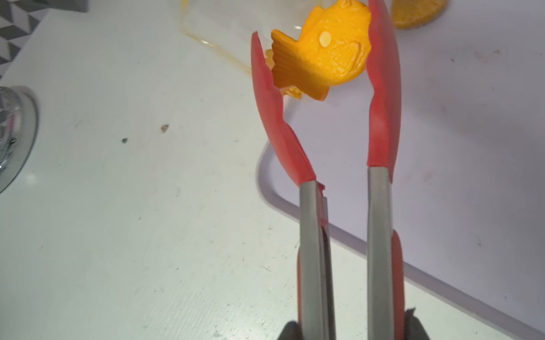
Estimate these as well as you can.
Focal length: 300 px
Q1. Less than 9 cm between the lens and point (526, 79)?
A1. no

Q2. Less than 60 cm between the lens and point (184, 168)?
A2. yes

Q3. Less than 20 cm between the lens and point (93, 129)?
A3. no

